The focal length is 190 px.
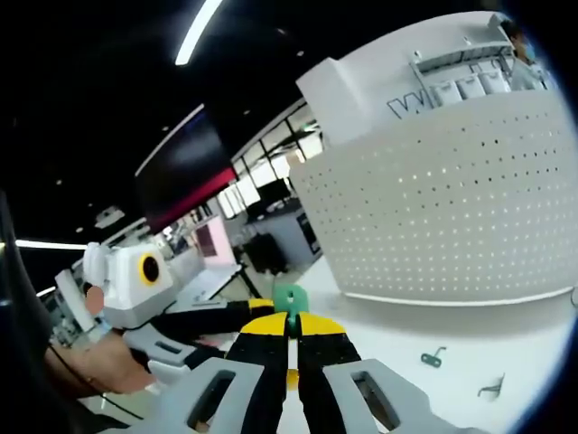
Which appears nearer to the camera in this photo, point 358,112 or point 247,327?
point 247,327

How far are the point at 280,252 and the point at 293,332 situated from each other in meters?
2.756

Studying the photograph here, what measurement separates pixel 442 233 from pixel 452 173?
10.5cm

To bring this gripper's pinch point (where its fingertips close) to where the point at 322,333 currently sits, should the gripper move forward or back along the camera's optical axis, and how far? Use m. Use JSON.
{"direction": "back", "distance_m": 0.049}

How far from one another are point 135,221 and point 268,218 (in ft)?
15.138

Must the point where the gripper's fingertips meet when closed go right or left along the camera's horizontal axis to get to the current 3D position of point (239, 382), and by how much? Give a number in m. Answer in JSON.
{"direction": "left", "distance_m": 0.028}

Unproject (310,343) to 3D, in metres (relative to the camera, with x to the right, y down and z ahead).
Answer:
(0.008, 0.052, 0.071)

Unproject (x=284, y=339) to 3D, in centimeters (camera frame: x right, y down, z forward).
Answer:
(-0.4, 5.5, 7.9)

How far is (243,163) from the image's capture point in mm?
5335

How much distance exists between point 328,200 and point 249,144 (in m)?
5.019

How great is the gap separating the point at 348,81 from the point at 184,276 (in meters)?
4.552

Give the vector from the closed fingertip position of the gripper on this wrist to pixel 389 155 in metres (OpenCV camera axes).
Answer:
(0.143, -0.165, 0.136)

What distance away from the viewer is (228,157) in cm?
60.3

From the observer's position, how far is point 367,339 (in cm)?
32.8

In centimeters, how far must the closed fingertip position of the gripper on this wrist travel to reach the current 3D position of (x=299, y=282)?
58.4

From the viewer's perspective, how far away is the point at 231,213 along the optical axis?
580.1 cm

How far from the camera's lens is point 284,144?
414.3 centimetres

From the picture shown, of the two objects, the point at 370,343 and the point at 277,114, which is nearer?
the point at 370,343

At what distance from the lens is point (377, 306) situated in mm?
401

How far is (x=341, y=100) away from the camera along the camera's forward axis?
7.255 feet

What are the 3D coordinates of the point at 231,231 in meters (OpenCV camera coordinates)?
(-1.750, 0.207, 5.322)

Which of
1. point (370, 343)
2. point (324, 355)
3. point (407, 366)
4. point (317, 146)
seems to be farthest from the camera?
point (317, 146)

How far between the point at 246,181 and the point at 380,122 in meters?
4.175

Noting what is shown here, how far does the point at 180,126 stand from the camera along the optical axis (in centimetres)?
59.1

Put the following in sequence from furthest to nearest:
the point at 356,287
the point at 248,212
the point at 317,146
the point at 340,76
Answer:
the point at 317,146
the point at 248,212
the point at 340,76
the point at 356,287

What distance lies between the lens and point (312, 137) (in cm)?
364.6

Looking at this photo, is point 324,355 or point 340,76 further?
point 340,76
